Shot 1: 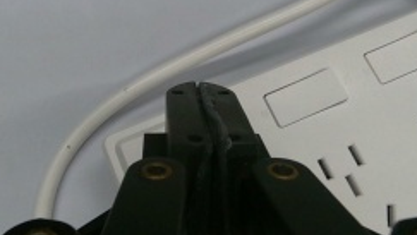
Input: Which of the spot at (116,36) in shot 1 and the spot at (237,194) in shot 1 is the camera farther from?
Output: the spot at (116,36) in shot 1
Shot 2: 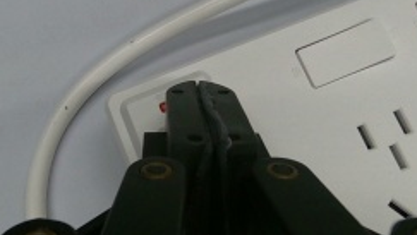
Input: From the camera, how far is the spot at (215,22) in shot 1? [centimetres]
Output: 17.6 centimetres
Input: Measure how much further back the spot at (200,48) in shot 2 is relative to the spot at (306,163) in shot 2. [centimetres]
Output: 2.9 centimetres
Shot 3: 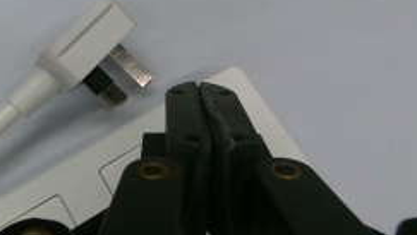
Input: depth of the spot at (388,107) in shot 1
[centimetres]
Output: 14.6 centimetres
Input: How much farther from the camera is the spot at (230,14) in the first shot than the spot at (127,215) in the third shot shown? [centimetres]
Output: 11.8 centimetres
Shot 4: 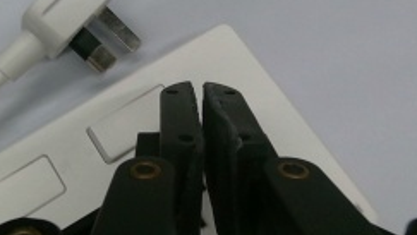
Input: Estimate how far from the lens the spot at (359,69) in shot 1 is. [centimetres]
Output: 14.9 centimetres
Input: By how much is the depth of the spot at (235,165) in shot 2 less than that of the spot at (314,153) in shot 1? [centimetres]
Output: 5.9 centimetres
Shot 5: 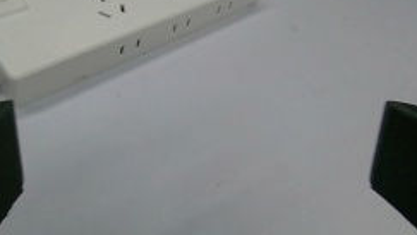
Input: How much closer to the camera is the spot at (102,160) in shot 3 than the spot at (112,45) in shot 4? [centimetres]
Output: 3.1 centimetres
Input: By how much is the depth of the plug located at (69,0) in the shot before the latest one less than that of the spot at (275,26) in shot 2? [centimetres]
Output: 2.8 centimetres
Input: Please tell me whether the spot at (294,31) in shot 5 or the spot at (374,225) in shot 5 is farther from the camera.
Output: the spot at (294,31) in shot 5
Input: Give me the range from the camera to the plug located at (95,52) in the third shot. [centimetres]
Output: 12.6 centimetres
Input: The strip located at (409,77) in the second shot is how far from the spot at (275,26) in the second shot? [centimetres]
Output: 5.1 centimetres
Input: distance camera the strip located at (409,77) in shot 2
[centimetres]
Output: 12.3 centimetres
